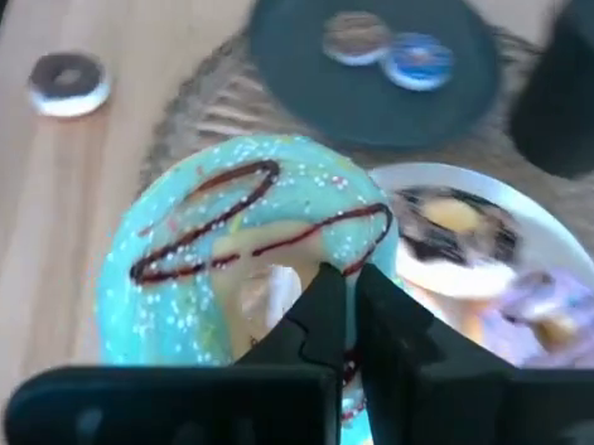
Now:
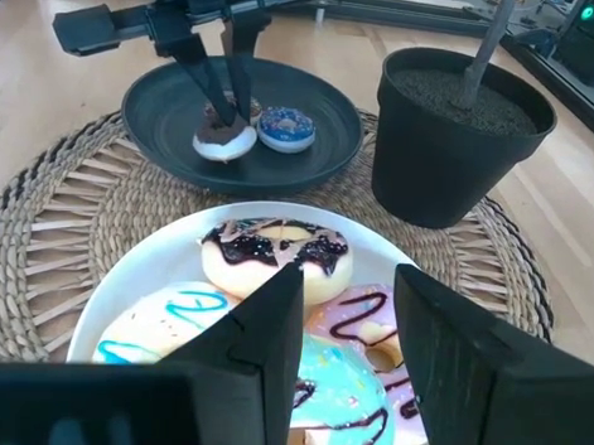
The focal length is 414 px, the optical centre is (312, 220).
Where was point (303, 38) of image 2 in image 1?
out of view
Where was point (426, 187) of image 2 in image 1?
[584, 144]
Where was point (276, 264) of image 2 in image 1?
[467, 264]
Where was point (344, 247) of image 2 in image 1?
[520, 235]
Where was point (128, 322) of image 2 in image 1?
hidden
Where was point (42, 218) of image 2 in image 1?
hidden
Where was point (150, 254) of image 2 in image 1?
hidden
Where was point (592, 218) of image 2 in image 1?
out of view
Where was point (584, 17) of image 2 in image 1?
out of view
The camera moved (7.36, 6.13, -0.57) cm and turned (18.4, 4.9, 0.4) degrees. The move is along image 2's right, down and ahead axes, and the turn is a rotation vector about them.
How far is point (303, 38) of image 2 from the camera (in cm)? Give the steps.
Same point in image 1: out of view, so can't triangulate
Estimated depth ~ 55.7 cm
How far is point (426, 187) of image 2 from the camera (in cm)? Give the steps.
Same point in image 1: (584, 144)
Lens distortion: small
Without the rotation = (584, 144) rotated by (-18.4, -4.9, -0.4) degrees = (534, 277)
Parallax in x = 534 - 426 = 108 px
Pixels from centre = 534 - 312 = 222 px
Depth = (focal length * move right - pixels from centre * move ahead) / parallax = (414 * 7.36 - 222 * (-0.57)) / 108 = (3047.04 - (-126.54)) / 108 = 3173.58 / 108 = 29.4 cm
